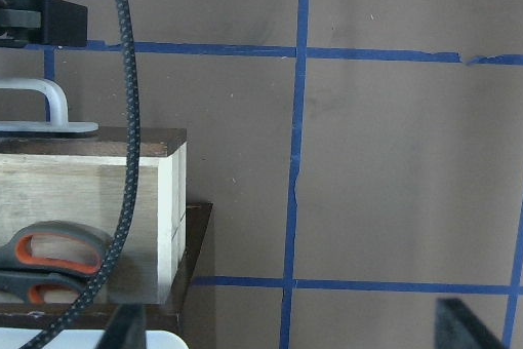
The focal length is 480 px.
Query: Is the scissors at (x=51, y=257) leftward or rightward of the gripper?
A. left
B. right
Result: A
Query: How far must the end effector move forward until its tips are level with the scissors at (x=51, y=257)?
A. 0.121 meters
B. 0.195 meters
Result: B
